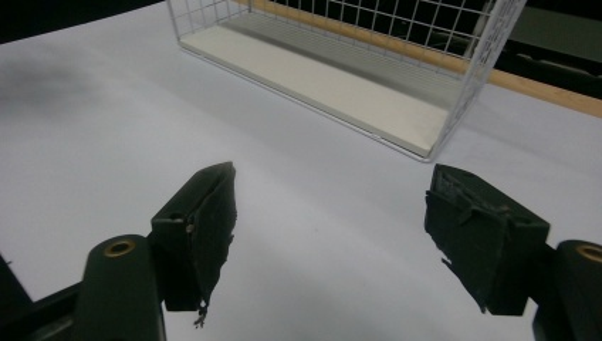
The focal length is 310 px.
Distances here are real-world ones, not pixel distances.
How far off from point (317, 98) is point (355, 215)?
15.7 centimetres

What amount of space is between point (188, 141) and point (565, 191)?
0.368 metres

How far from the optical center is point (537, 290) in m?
0.067

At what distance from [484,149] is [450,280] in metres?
0.165

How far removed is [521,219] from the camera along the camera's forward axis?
67mm

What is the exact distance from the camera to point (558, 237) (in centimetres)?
24.8

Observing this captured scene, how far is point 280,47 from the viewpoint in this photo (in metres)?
0.449

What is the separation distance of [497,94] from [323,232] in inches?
12.43

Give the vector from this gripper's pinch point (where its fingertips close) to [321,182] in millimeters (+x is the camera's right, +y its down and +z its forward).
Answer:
(11, 5, 172)

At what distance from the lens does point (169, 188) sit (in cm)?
27.6

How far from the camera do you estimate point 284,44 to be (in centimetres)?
45.6

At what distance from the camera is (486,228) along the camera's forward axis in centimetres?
7.2

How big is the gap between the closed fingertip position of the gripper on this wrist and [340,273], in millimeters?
132

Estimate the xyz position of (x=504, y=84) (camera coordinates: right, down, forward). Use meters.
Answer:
(0.278, -0.117, 0.418)

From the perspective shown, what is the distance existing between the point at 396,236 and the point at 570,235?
0.144 metres

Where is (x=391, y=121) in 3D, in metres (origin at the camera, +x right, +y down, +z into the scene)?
(0.097, -0.052, 0.331)

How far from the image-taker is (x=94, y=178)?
0.282 m

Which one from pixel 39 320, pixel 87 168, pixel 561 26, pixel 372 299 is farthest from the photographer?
pixel 561 26

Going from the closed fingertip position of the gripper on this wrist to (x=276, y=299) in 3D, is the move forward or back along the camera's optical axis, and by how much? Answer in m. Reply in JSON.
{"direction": "forward", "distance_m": 0.097}

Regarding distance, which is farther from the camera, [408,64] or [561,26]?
[561,26]

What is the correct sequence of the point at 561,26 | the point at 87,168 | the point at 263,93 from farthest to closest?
the point at 561,26, the point at 263,93, the point at 87,168

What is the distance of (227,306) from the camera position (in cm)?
20.5

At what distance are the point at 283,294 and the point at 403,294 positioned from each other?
3.30 inches

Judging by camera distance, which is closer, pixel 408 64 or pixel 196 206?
pixel 196 206

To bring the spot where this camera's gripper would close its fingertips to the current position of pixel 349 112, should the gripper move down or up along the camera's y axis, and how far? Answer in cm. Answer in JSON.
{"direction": "up", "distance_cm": 6.9}

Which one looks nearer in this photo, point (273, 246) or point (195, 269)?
point (195, 269)

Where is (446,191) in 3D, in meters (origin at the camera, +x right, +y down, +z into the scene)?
(0.042, 0.006, 0.088)
